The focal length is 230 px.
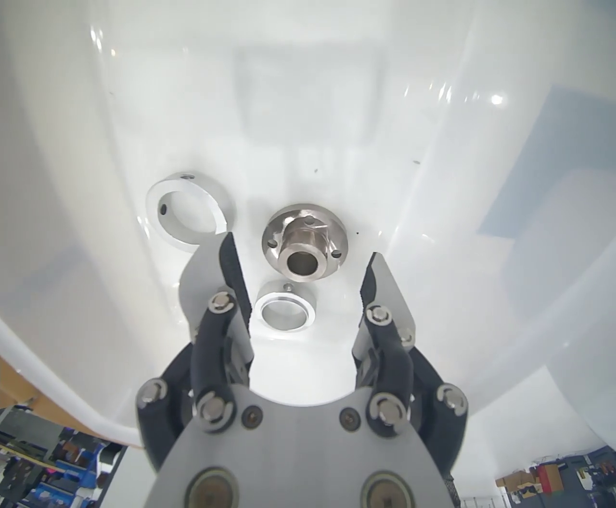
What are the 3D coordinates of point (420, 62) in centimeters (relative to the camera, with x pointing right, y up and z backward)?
(5.3, 8.6, -9.5)

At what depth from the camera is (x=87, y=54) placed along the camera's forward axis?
0.103m

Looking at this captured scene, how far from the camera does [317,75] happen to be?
10.2 centimetres

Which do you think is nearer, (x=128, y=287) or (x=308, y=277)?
(x=308, y=277)

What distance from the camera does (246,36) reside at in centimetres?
9.6

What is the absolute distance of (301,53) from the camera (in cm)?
9.8

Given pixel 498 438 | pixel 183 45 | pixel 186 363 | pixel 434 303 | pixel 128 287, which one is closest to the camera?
pixel 186 363

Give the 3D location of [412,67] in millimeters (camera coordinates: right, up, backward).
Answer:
(50, 84, -97)

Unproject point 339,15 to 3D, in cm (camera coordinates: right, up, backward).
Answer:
(1.6, 10.1, -8.9)

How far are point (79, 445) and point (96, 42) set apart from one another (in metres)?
3.986

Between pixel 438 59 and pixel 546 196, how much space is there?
0.100 meters

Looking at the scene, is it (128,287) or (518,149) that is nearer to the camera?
(518,149)

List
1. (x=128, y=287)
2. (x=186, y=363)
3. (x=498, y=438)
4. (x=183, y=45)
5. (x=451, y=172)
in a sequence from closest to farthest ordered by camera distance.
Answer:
(x=186, y=363) → (x=183, y=45) → (x=451, y=172) → (x=128, y=287) → (x=498, y=438)

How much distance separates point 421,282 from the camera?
168 mm

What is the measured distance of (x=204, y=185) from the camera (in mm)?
127

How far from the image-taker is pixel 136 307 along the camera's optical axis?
0.217 meters

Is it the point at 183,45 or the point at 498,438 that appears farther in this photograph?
the point at 498,438

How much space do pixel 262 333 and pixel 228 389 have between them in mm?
163

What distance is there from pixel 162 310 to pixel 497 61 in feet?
0.943

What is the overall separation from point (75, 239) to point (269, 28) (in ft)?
0.659

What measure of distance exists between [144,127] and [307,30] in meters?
0.097

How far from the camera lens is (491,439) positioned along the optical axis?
6.619 ft

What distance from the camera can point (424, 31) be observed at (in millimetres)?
89
